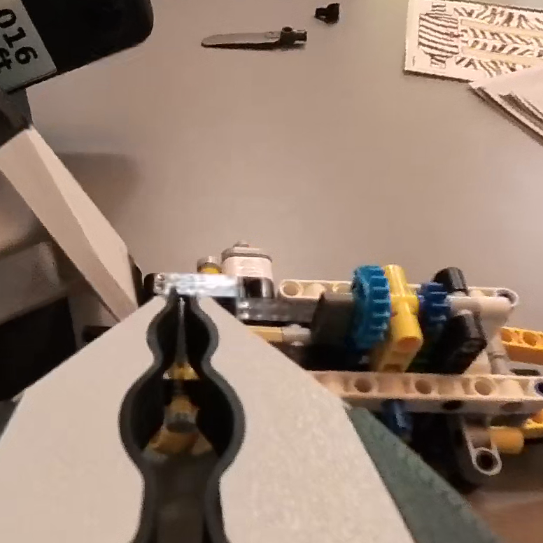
Measured in 3D, the distance from point (x=538, y=432) to point (x=356, y=513) is 0.124 metres.
Point (x=110, y=399) sits 0.090 metres from the camera.
The 3D distance between point (x=227, y=31) and point (x=110, y=399) comes to 0.333 metres.
